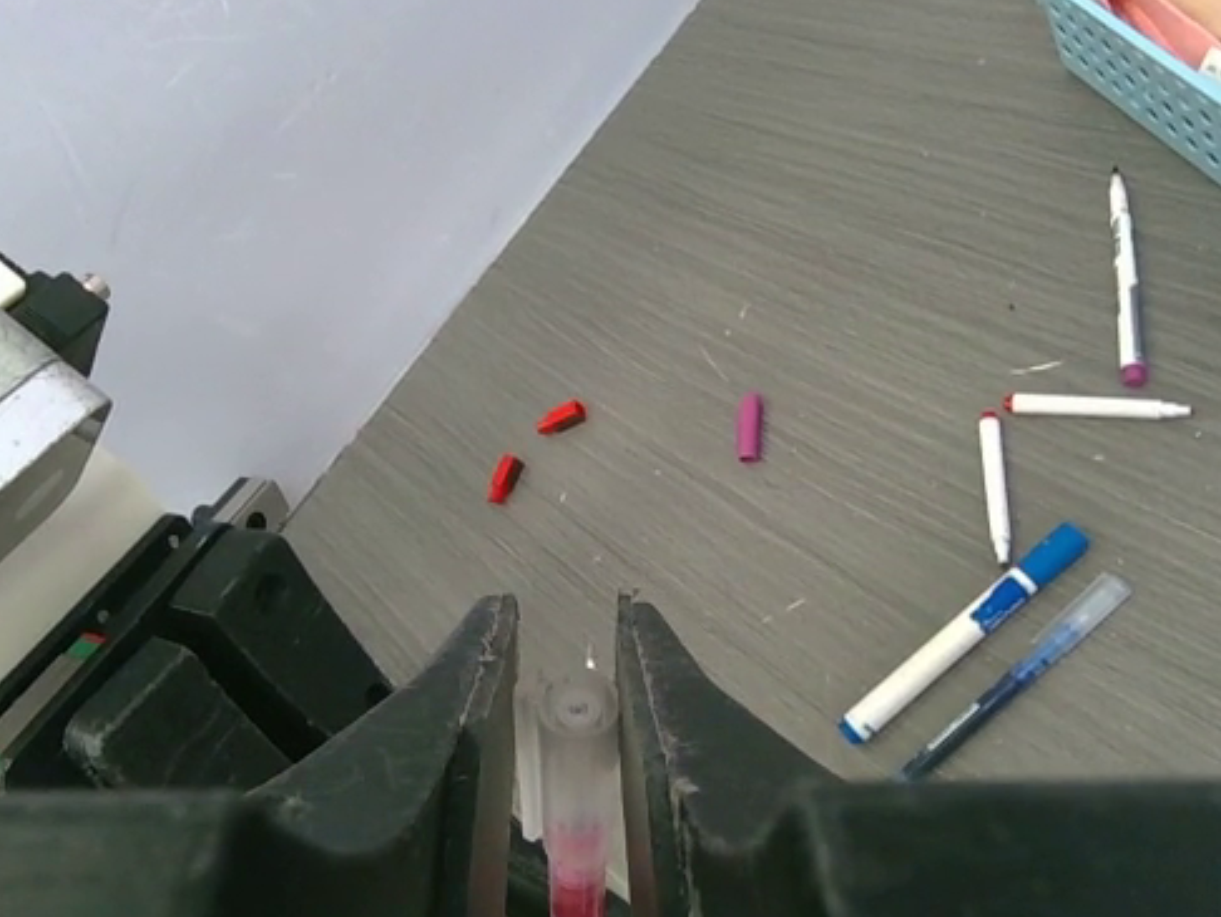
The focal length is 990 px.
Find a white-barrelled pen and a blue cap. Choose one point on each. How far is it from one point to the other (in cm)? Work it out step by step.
White-barrelled pen: at (993, 455), depth: about 49.3 cm
Blue cap: at (1066, 543), depth: about 45.1 cm
Offset across the image: about 4.5 cm
Depth offset = 49.3 - 45.1 = 4.2 cm
Distance = sqrt(offset across the image^2 + depth offset^2) = sqrt(4.5^2 + 4.2^2) = 6.2 cm
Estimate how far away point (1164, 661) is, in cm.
42.0
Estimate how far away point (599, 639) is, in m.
0.58
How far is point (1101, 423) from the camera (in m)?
0.48
